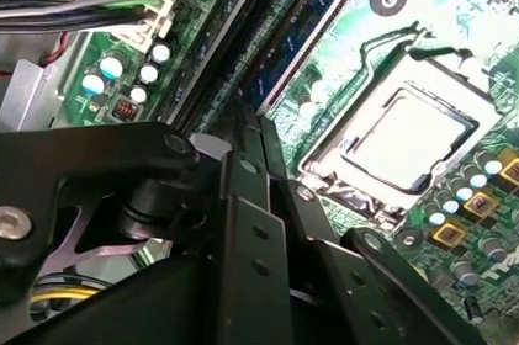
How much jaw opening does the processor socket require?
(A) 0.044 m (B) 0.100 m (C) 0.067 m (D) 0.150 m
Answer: C
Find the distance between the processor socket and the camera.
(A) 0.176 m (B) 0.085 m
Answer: A
